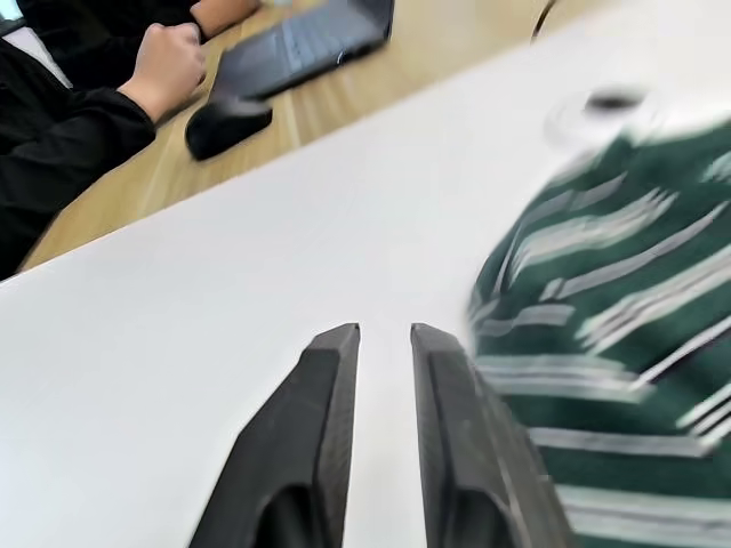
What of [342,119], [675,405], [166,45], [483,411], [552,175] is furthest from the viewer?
[166,45]

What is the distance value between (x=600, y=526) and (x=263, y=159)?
0.34 meters

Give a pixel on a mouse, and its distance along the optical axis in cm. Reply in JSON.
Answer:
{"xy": [230, 125], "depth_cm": 34.9}

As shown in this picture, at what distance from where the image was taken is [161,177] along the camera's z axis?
0.37m

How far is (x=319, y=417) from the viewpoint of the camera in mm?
62

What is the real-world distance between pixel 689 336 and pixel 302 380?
12.7cm

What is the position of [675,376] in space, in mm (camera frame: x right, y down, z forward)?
(95, 24, 109)

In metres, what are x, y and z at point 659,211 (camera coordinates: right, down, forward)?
(0.118, -0.036, 0.143)

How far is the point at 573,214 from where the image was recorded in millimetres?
152

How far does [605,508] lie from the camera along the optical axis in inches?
3.87

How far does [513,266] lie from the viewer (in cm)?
14.4

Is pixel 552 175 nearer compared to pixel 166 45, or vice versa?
pixel 552 175

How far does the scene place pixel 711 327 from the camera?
0.375 ft

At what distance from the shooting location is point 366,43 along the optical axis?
396 millimetres

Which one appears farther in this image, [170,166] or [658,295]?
[170,166]

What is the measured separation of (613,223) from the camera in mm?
146

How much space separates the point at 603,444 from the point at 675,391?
28 millimetres

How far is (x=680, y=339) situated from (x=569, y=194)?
0.08m

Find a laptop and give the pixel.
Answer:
(310, 39)
